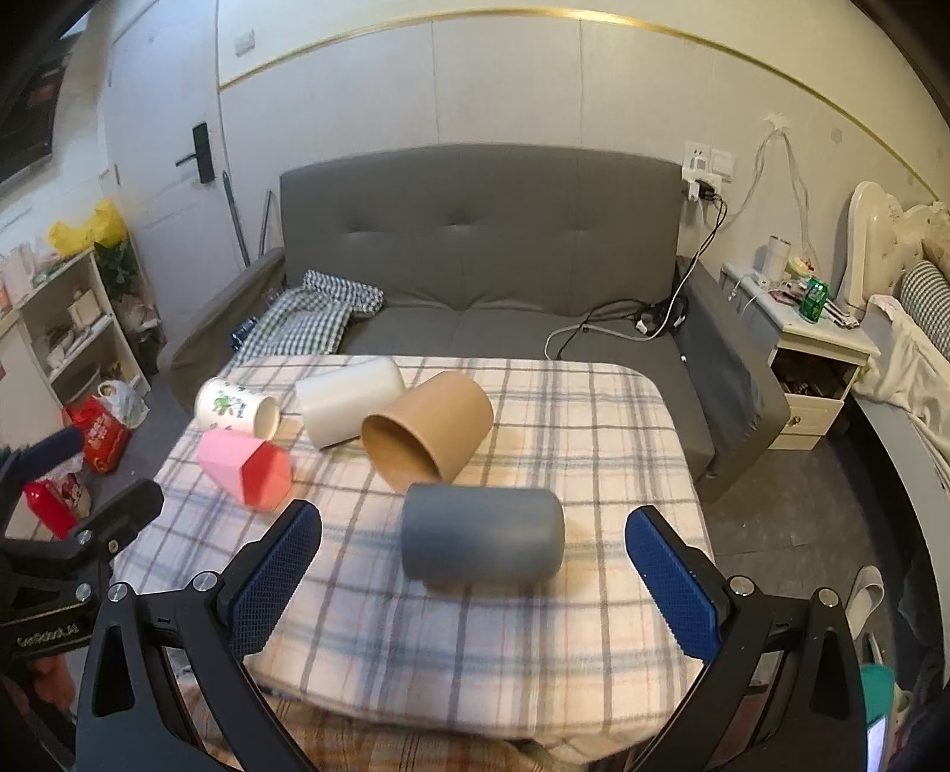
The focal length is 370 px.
Input: is a 18 centimetres opening between the fingers wide enough for the brown cup located at x=428, y=433?
Output: yes
Input: Depth from the camera, the checked cloth located at x=309, y=320 as reference: is the brown cup located at x=428, y=433 farther or closer?
Output: closer
Input: Going by the image alone, is the grey cup located at x=481, y=544 on the right or the left of the checked cloth located at x=309, y=320?
Output: right
Input: Which way does the grey cup located at x=481, y=544 need to move relative to the camera to reach the checked cloth located at x=309, y=320, farther or closer?
Output: farther
Input: Is the grey cup located at x=481, y=544 down or up from the checked cloth located at x=309, y=320 as it appears in the image?
Output: down
